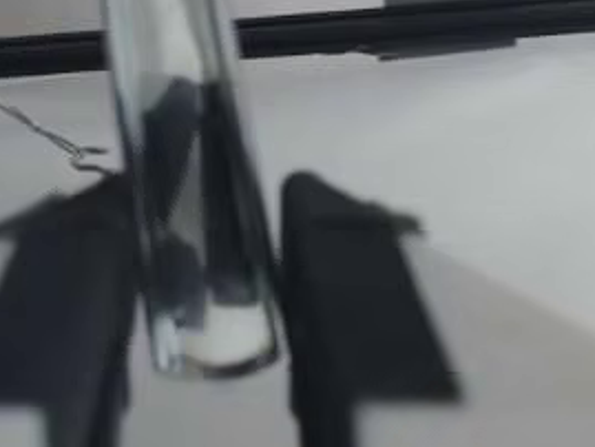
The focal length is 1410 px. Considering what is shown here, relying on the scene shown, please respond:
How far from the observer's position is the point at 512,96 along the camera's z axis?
92.7 cm

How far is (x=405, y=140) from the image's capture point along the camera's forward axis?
88.7 centimetres

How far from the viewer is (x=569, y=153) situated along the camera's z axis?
0.879m

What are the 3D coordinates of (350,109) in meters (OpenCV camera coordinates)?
(0.034, -0.074, 0.914)

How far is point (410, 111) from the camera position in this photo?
91.3cm

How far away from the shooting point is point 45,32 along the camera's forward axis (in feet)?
3.081

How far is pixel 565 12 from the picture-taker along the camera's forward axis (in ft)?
3.167

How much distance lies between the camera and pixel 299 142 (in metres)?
0.886

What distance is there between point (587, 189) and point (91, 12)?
0.343m

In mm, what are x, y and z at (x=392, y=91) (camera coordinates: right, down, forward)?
(62, -86, 931)

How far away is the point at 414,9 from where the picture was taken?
96.7cm

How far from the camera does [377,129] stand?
0.897m

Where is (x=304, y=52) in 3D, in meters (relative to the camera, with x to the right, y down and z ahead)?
(0.004, -0.116, 0.957)
